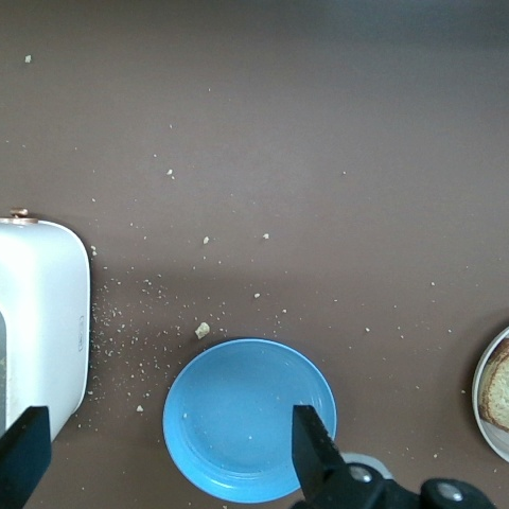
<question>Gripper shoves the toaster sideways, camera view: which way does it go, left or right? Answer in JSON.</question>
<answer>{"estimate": "left"}</answer>
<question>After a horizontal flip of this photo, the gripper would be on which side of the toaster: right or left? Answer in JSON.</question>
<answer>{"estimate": "left"}</answer>
